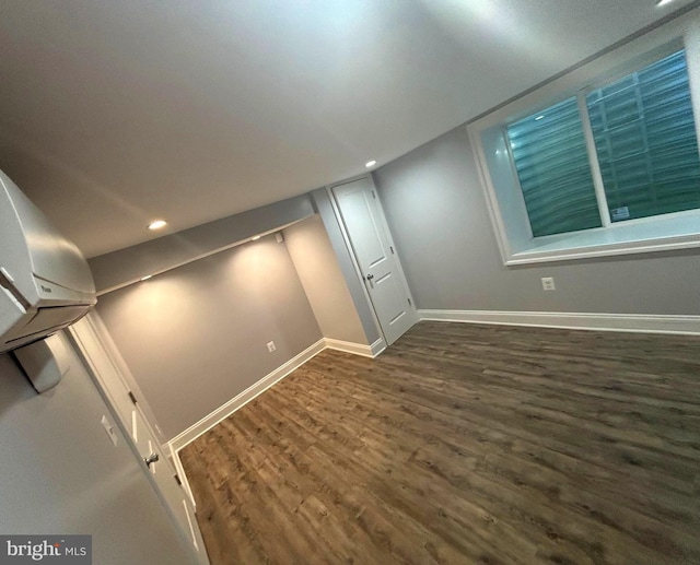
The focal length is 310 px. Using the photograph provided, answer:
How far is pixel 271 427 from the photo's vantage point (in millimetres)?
3207

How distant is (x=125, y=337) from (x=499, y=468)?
3.44 meters

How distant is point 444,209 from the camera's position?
350 centimetres

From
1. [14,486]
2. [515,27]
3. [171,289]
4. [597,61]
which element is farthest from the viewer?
[171,289]

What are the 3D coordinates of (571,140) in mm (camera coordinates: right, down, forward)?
(1989, -1277, 2795)

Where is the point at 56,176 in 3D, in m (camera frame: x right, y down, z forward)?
(-1.01, -0.36, 1.07)

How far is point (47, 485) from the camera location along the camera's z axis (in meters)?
0.71

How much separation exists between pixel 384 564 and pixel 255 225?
9.08ft

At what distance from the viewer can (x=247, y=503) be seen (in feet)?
7.71

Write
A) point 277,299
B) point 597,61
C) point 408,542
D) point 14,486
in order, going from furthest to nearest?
1. point 277,299
2. point 597,61
3. point 408,542
4. point 14,486

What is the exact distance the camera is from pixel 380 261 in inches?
160

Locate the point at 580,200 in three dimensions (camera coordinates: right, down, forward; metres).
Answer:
(2.17, -0.77, 2.94)

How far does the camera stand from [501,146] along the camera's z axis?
312 cm

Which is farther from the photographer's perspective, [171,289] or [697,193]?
[171,289]

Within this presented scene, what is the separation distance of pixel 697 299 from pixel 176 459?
4.67 metres

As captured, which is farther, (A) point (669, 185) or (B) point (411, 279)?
(B) point (411, 279)

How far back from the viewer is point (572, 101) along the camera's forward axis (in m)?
2.68

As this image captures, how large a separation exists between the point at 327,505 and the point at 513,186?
3.30m

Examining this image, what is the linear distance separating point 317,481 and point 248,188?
7.19 feet

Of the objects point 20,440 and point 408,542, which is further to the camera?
point 408,542

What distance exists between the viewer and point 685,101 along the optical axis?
221 centimetres

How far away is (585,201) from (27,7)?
3649 mm

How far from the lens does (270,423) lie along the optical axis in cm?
329
